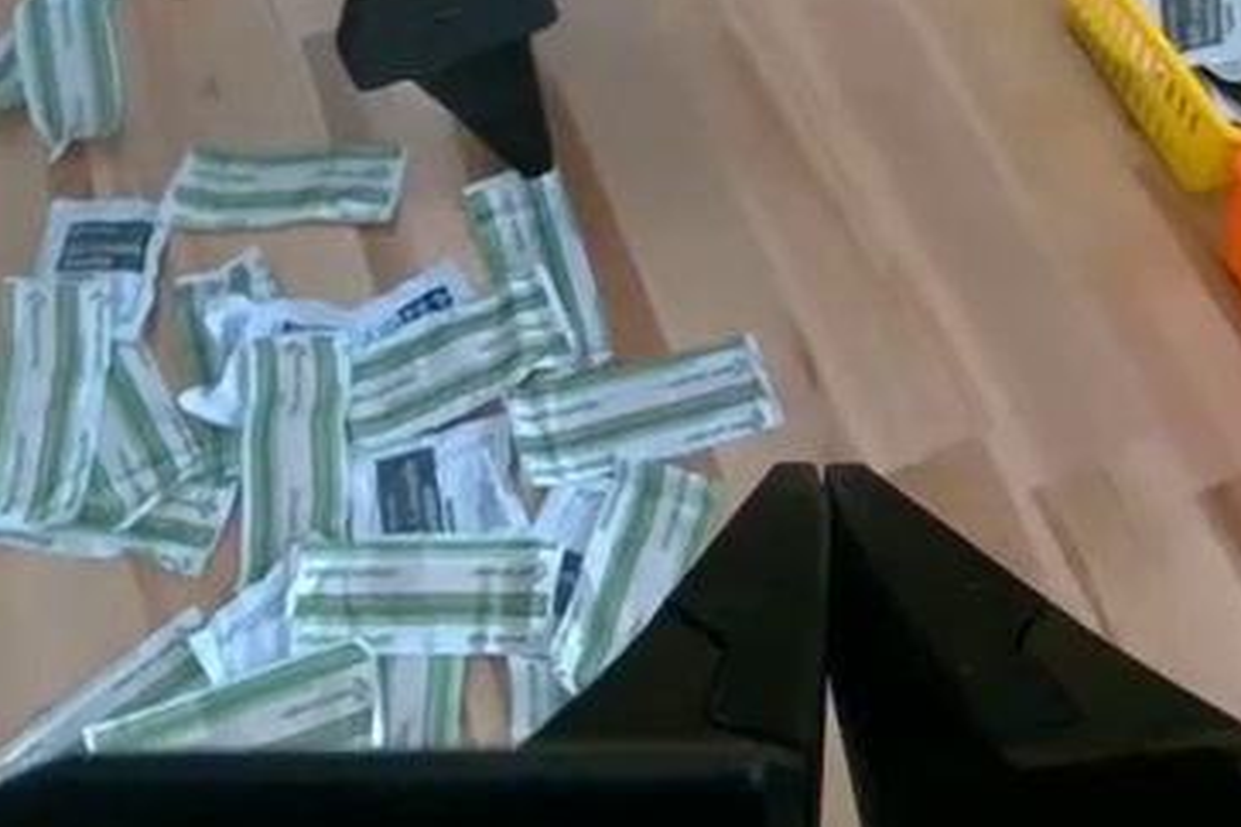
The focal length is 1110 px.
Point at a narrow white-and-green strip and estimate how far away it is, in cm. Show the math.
Position in the image: (634, 411)
Endpoints: (517, 437), (771, 385)
Apparent size = sqrt((771 - 517)^2 + (437 - 385)^2) = 259 px
Actual size: about 8.6 cm
Distance = focal length * actual size / apparent size = 1110 * 8.6 / 259 = 36.9 cm
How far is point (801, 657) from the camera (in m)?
0.067
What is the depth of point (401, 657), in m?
0.335
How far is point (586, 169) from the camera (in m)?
0.410
